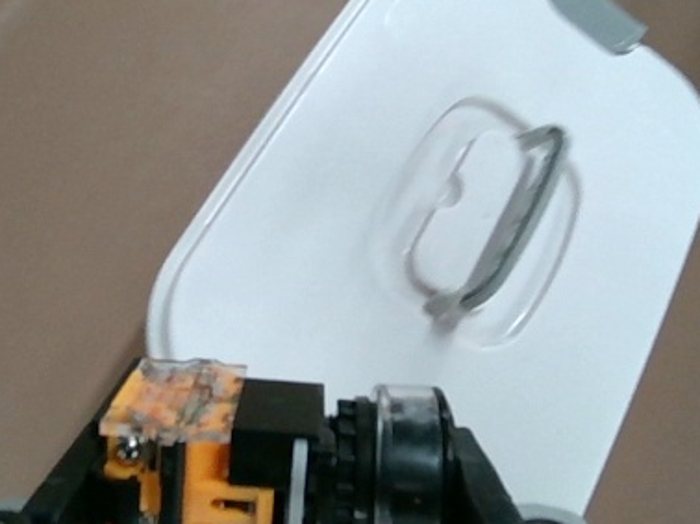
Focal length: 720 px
Query: How far off is pixel column 362, row 474 from whoever took this picture (centimetres)? Round it.
Result: 13 centimetres.
Query: How far off is the switch @ column 263, row 482 from whoever took this picture (centimetres)? Round it.
Result: 13 centimetres.
Query: How far off is pixel column 684, row 102 from whoever took this picture (centimetres)? Round it.
Result: 43 centimetres.
Query: How far off is pixel column 323, row 26 from whoever took this picture (centimetres)? Round it.
Result: 53 centimetres.
Query: How far off is pixel column 558, row 436 from whoever took this picture (centimetres)? Round it.
Result: 36 centimetres.
Query: How far off is pixel column 54, row 56 from whoever took this picture (centimetres)? Round it.
Result: 46 centimetres.
Query: What's the z-distance of pixel column 565, row 437 from the camera (centimetres)? Round it.
Result: 37 centimetres.
Query: How far away does pixel column 549, row 291 sit from the point where this was shot (centimetres)? Round it.
Result: 38 centimetres.
